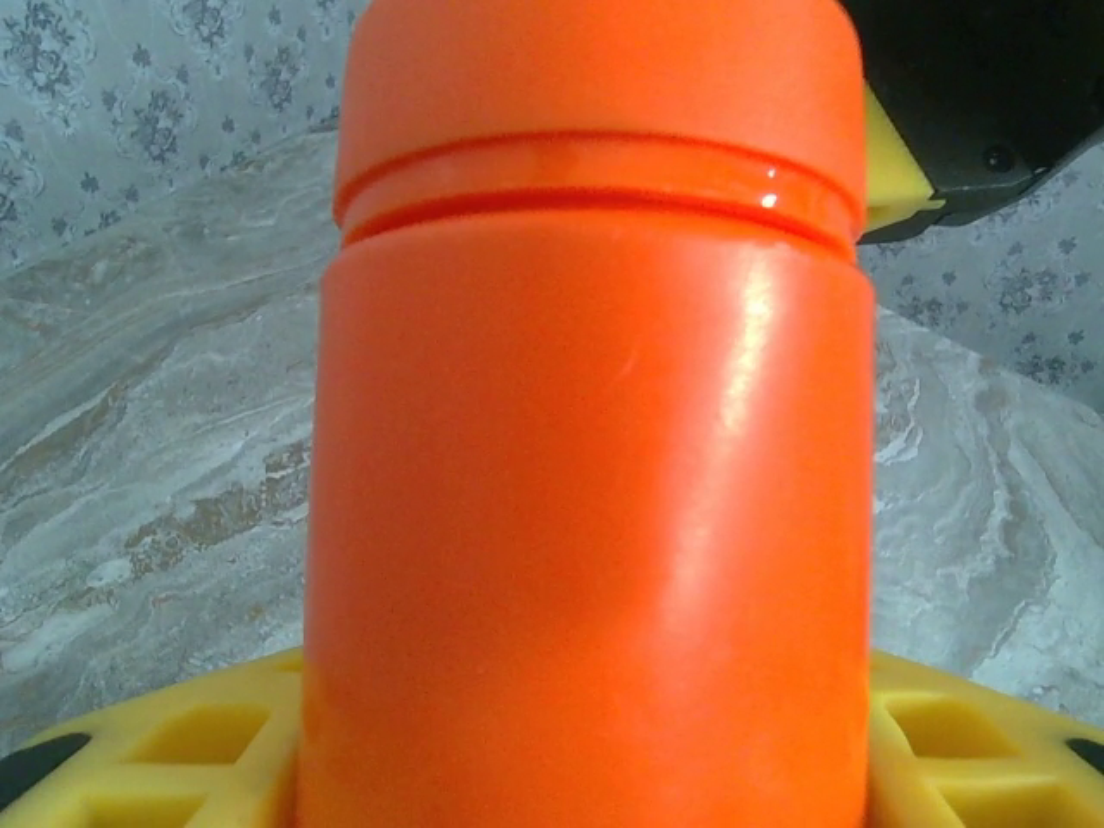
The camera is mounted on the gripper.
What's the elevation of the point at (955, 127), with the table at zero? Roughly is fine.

0.26 meters

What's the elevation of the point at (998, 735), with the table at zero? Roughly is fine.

0.25 meters

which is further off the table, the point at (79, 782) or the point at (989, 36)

The point at (989, 36)

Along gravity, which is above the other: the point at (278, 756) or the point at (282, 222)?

The point at (278, 756)

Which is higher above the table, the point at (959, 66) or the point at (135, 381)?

The point at (959, 66)

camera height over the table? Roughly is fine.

0.31 meters

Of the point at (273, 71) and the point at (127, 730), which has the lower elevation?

The point at (273, 71)

